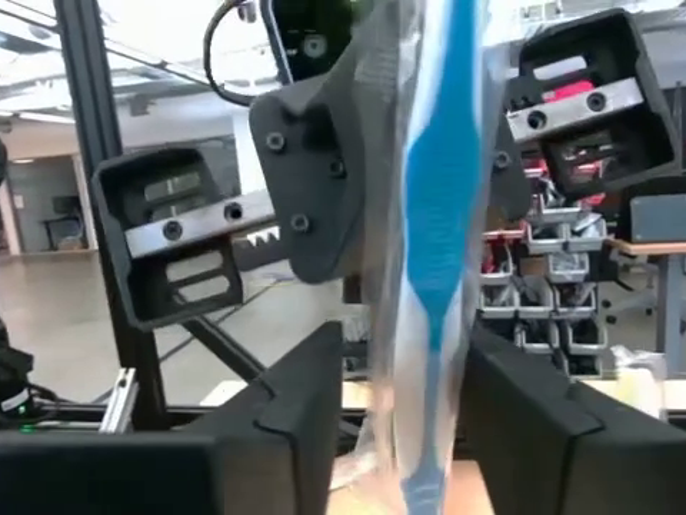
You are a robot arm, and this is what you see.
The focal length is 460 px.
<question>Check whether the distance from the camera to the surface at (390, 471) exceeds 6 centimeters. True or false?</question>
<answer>true</answer>
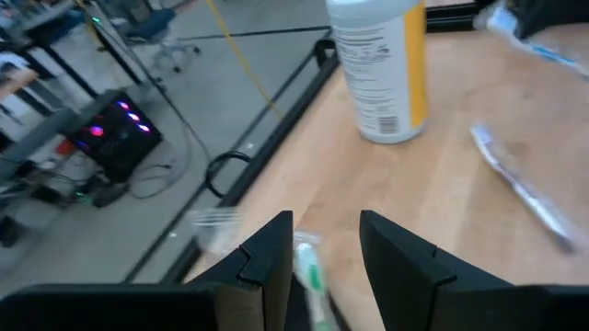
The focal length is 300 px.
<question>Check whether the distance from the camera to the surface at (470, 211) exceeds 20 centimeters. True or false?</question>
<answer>true</answer>
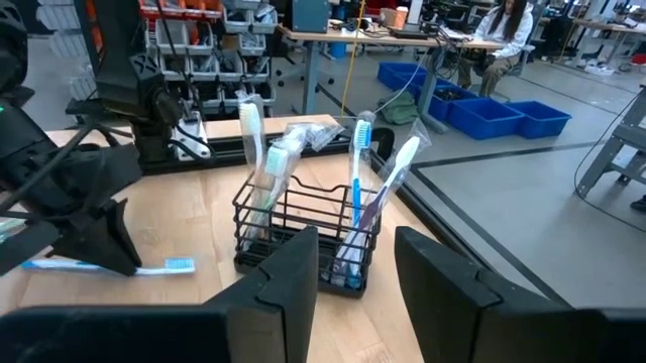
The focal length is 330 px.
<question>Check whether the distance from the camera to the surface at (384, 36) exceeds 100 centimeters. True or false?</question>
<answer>true</answer>
